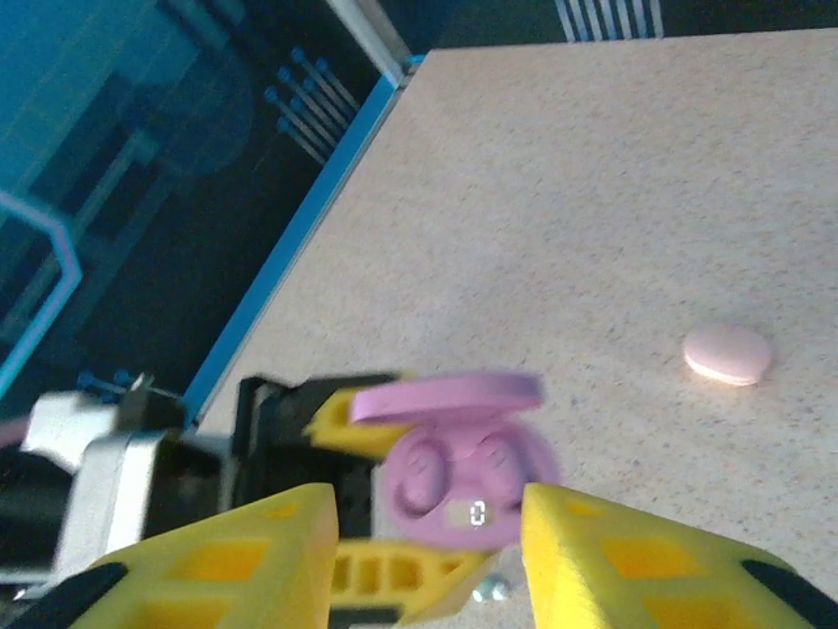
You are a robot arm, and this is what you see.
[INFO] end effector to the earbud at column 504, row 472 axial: 0.052 m
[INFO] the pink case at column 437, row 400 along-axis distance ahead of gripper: 0.048 m
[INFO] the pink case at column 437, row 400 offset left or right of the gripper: right: 0.003 m
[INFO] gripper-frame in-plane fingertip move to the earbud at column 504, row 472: right: 0.024 m and down: 0.039 m
